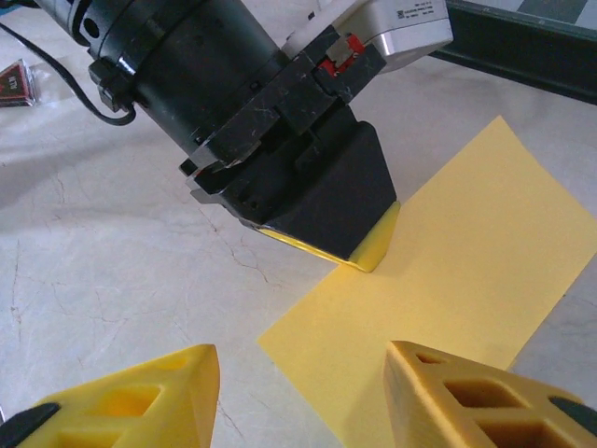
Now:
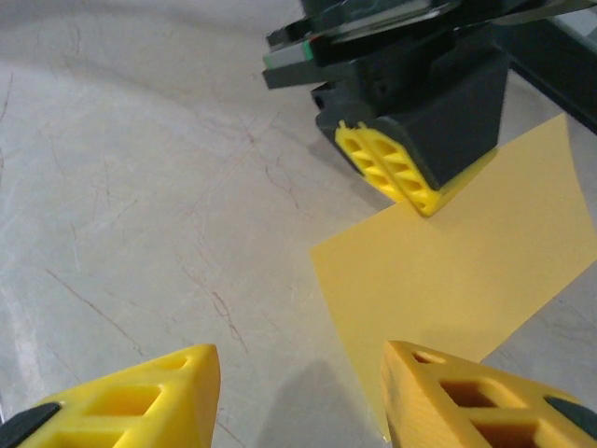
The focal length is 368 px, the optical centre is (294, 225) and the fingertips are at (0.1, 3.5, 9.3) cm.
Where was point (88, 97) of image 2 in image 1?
[76, 239]
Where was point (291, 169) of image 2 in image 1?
[255, 245]
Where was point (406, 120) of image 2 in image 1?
[284, 221]
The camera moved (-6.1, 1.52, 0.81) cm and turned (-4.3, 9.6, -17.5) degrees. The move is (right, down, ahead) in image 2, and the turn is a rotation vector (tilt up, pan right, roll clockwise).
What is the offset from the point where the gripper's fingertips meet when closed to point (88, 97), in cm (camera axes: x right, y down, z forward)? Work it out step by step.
Match in image 1: (76, 239)
Lens distortion: small
With the camera's turn undone = (76, 239) rotated by (4.3, -9.6, 17.5) degrees = (-7, 126)
Disparity in x = -7 - 88 = -95 px
Pixels from centre = -7 - 294 = -301 px
Depth = (focal length * move right - pixels from centre * move ahead) / disparity = (368 * (-6.1) - (-301) * 0.81) / (-95) = (-2244.8 - (-243.81)) / (-95) = -2000.99 / (-95) = 21.1 cm
Right of the camera: about -12.0 cm
Down from the camera: about -7.4 cm
From the fingertips = (right, down, depth) - fingertips = (-12.0, -7.4, 21.1) - (0.1, 3.5, 9.3) = (-12.1, -10.9, 11.8) cm
Between the fingers? no
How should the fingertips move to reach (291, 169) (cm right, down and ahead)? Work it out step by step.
Match in image 1: (255, 245)
Lens distortion: small
With the camera's turn undone = (255, 245) rotated by (4.3, -9.6, 17.5) degrees = (192, 195)
Disparity in x = 192 - 291 = -99 px
Pixels from centre = 192 - 294 = -102 px
Depth = (focal length * move right - pixels from centre * move ahead) / disparity = (368 * (-6.1) - (-102) * 0.81) / (-99) = (-2244.8 - (-82.62)) / (-99) = -2162.18 / (-99) = 21.8 cm
Right of the camera = (x - centre x) * depth / focal length = (291 - 294) * 21.8 / 368 = -0.2 cm
Down from the camera = (y - centre y) * depth / focal length = (169 - 225) * 21.8 / 368 = -3.3 cm
From the fingertips = (right, down, depth) - fingertips = (-0.2, -3.3, 21.8) - (0.1, 3.5, 9.3) = (-0.3, -6.8, 12.5) cm
Between the fingers? no
